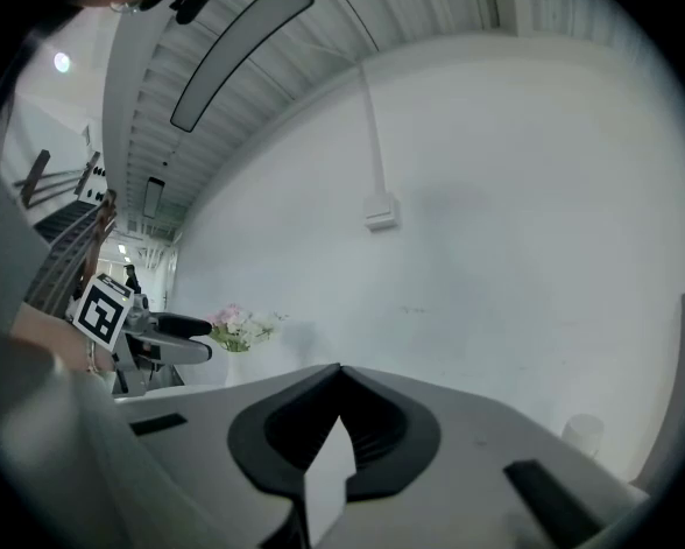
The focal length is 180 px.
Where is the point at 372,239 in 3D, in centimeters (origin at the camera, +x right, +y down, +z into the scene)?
(8.7, -10.3, 50.4)

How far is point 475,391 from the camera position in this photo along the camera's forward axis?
0.30m

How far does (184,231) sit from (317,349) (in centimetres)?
299.5

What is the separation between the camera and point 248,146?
4.085 feet

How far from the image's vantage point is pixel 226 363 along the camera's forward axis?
863 mm

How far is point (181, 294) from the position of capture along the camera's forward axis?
5.474 feet

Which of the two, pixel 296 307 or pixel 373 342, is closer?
pixel 373 342

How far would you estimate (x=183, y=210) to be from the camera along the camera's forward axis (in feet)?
7.86

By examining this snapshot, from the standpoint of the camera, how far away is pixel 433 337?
37.8 centimetres

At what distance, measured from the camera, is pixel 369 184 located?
1.763 feet

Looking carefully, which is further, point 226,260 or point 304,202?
point 226,260

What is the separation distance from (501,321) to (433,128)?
601mm

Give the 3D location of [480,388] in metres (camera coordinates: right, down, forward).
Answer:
(0.317, 0.259, 0.296)

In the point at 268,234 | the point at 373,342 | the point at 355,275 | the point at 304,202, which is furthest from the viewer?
the point at 268,234

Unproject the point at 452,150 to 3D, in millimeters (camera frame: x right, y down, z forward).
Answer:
(325, -367, 410)

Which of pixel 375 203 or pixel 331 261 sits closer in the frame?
pixel 375 203

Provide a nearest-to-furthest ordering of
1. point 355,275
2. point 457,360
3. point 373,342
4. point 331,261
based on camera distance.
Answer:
point 457,360 < point 373,342 < point 355,275 < point 331,261

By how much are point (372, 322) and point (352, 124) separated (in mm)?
801

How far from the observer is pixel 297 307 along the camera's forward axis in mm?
612

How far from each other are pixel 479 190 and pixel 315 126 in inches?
33.56

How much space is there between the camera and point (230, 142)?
4.498 ft

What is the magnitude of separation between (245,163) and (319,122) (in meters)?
0.79

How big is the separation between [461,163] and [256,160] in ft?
4.12
